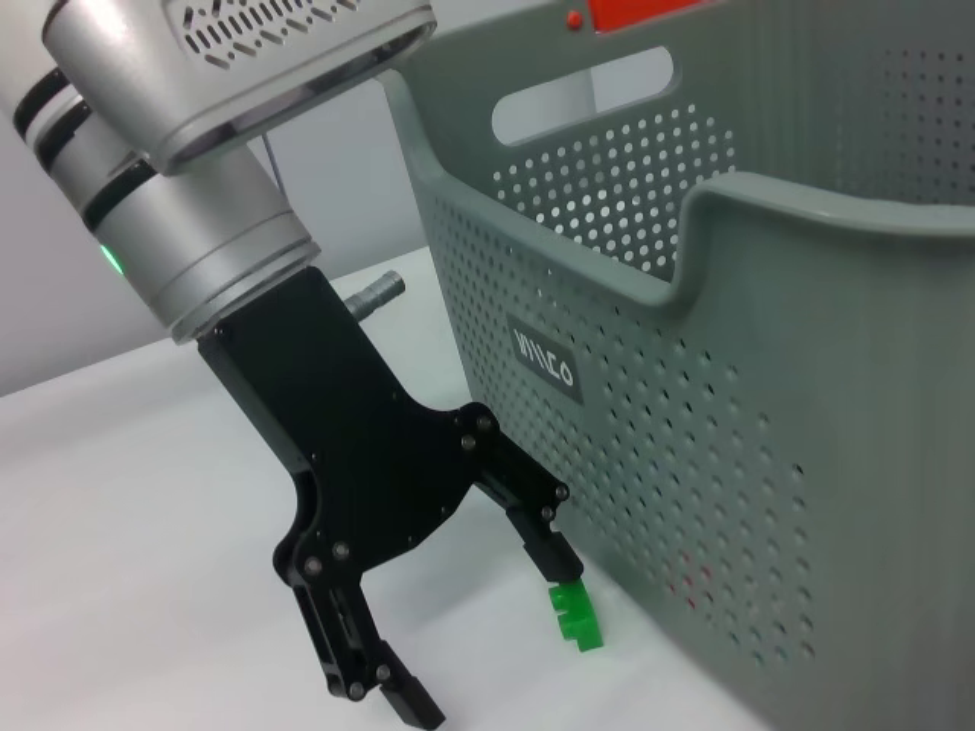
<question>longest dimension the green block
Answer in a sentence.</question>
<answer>In real life, the green block is about 1.0 inches long.</answer>
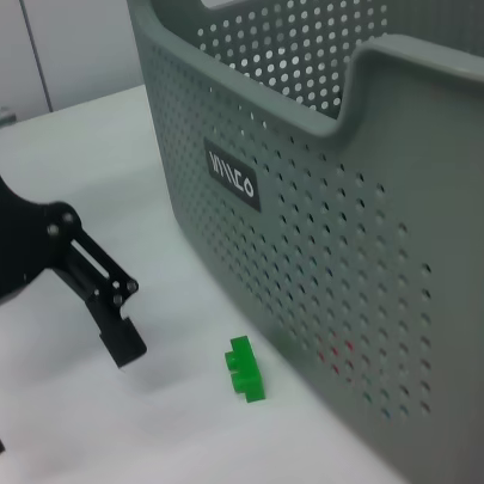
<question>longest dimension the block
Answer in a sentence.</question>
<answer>In real life, the block is about 1.3 inches long.</answer>
